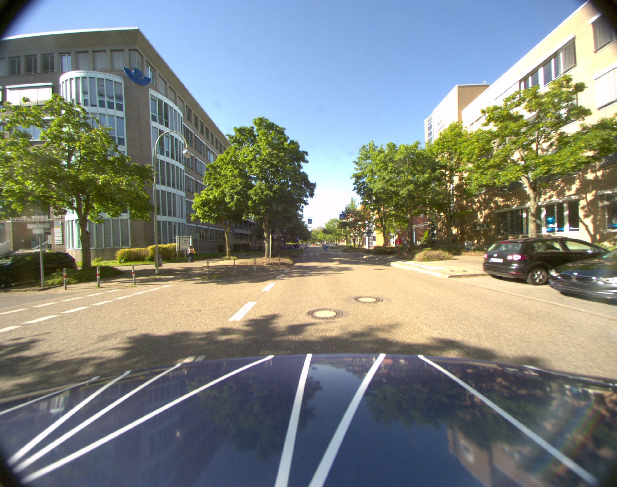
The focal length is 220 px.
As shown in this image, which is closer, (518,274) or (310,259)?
(518,274)

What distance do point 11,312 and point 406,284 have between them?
1280cm

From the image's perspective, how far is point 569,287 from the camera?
17.7ft

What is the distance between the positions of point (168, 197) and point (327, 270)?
22813mm

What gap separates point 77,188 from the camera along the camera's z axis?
9718mm

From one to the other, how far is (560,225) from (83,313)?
30.9 m

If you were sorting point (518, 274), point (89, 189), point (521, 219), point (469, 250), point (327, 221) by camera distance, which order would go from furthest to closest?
point (327, 221)
point (469, 250)
point (521, 219)
point (89, 189)
point (518, 274)

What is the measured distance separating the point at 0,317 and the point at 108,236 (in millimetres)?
20698

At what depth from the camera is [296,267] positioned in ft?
54.5

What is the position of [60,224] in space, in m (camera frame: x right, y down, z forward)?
(-26.32, -2.25, 22.87)

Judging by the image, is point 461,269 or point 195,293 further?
point 461,269

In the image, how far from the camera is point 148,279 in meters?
12.0

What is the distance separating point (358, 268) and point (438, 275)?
5338 millimetres

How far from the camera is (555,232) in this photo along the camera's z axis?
53.9 feet

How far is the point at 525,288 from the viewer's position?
7311 mm

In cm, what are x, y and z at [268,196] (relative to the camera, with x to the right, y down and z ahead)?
(-285, -341, 1501)

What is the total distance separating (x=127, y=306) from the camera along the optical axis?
6500mm

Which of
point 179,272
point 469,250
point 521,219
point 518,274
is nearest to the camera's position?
point 518,274

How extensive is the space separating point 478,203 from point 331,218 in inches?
2032

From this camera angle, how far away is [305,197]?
22.4 meters

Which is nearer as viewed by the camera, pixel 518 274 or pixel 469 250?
pixel 518 274

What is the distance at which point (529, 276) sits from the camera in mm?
7152

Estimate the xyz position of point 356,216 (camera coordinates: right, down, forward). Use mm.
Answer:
(8181, -5048, 37686)
